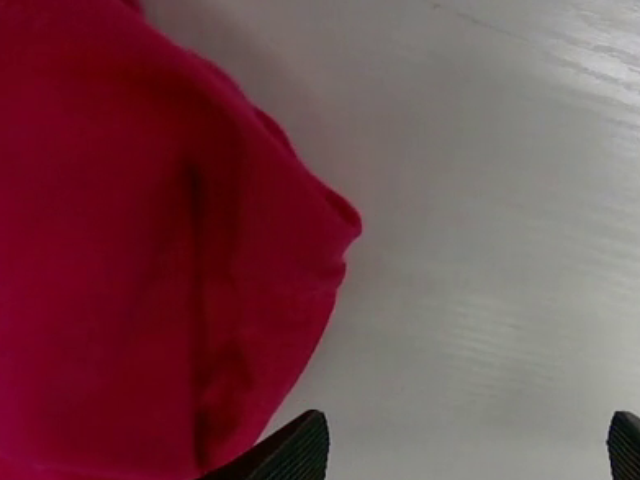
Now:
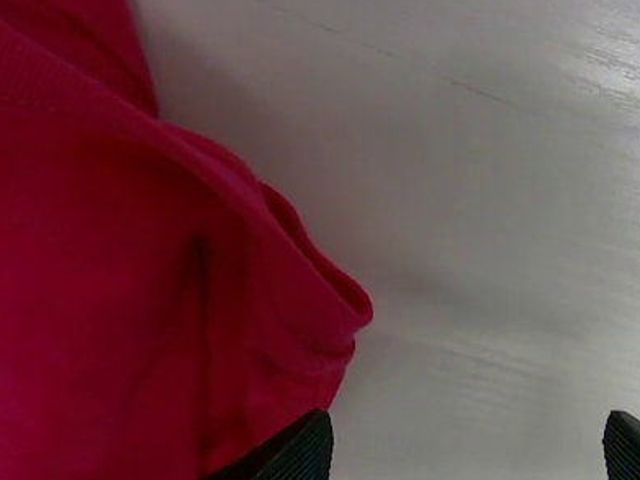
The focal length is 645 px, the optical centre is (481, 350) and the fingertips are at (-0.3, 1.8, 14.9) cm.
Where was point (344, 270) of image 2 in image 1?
[334, 189]
